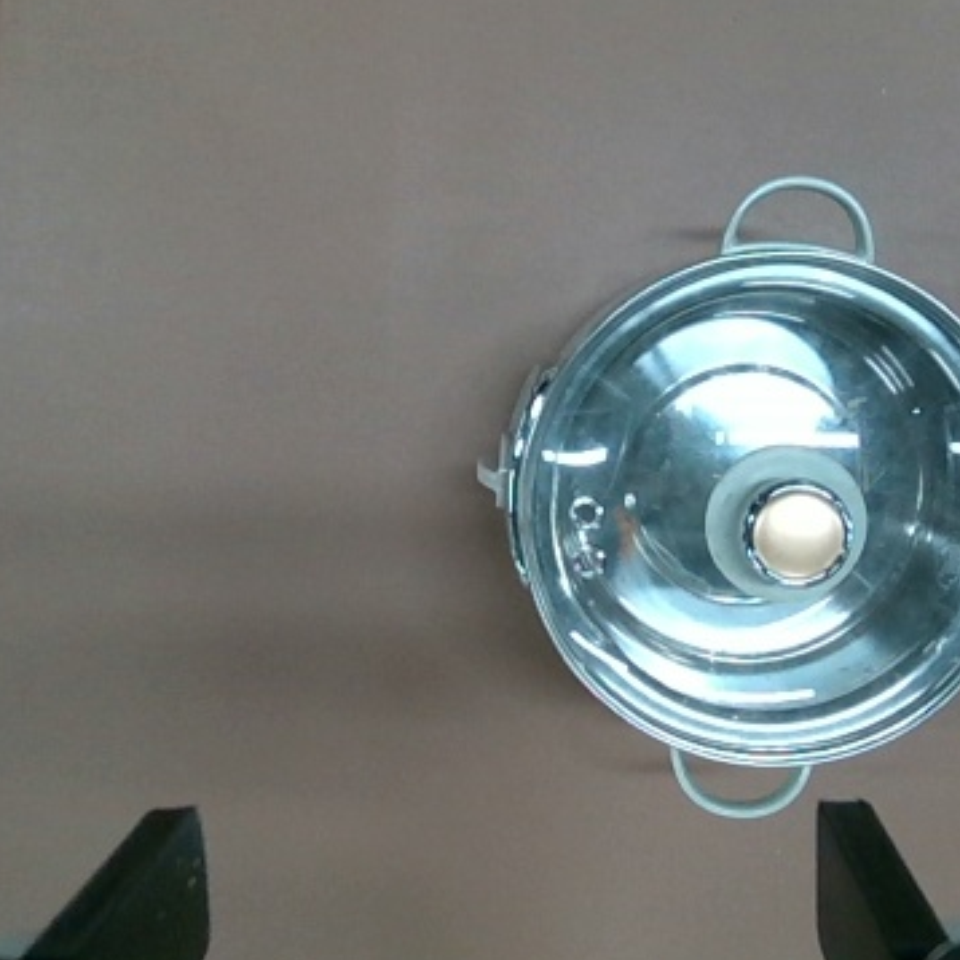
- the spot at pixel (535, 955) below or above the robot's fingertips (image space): below
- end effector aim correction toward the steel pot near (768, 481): 9.3 cm to the right; 1.2 cm up
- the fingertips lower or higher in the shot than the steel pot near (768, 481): lower
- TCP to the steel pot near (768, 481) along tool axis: 27.7 cm
